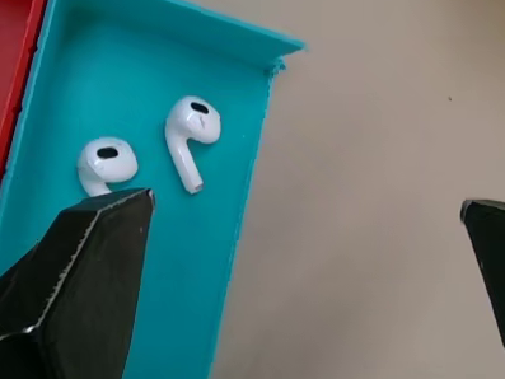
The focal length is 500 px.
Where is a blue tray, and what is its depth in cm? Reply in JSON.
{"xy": [125, 48], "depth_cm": 16.9}
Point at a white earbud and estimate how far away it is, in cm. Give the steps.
Position in the image: (108, 157)
Edge pixels: (79, 177), (133, 150)
Apparent span = sqrt((133 - 79)^2 + (177 - 150)^2) = 60 px
Physical span ≈ 1.9 cm
Depth = focal length * physical span / apparent span = 500 * 1.9 / 60 = 15.8 cm
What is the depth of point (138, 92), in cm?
17.1
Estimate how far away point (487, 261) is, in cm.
9.4
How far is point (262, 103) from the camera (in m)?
0.189
